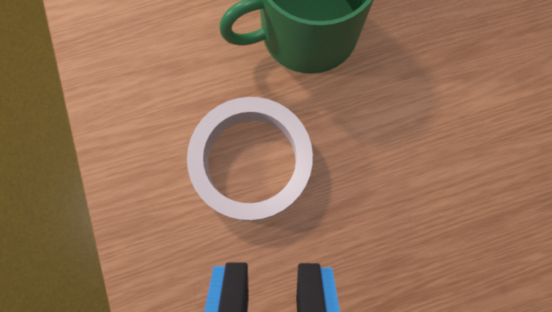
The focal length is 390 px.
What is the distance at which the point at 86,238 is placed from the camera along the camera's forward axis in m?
1.251

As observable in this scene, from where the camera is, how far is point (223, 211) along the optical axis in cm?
30.7

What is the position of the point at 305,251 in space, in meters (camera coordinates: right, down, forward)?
(0.025, 0.080, 0.323)

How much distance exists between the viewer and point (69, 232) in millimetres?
1255

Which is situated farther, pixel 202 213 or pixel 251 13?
pixel 251 13

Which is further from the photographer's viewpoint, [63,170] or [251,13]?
[63,170]

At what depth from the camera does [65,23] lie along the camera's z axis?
369 mm

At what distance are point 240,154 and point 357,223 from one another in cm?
11.6

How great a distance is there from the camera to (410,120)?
1.134 feet

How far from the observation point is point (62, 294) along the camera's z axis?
1.216 m

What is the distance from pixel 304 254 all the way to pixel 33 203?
1258 millimetres

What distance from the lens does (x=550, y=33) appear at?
36.2 cm

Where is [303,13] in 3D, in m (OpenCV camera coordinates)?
(0.025, -0.133, 0.364)

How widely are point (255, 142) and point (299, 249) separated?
0.325ft

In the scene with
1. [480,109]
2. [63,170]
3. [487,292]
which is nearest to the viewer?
[487,292]

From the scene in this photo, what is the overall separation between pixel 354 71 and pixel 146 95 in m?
0.191

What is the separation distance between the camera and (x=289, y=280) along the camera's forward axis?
0.319m
